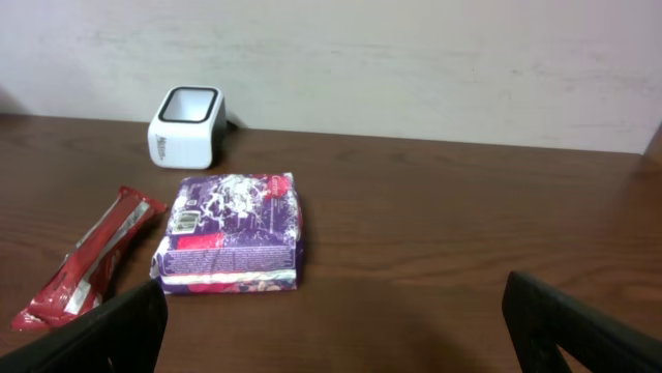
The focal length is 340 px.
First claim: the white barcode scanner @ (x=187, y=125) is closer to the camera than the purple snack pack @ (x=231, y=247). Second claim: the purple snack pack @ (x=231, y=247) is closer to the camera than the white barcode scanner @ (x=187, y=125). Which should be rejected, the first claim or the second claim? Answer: the first claim
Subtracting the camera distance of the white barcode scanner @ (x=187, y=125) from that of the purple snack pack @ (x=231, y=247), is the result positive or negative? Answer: negative
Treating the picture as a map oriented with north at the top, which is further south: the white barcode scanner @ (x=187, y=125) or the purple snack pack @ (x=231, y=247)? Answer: the purple snack pack
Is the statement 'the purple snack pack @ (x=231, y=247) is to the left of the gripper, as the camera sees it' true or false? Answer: true
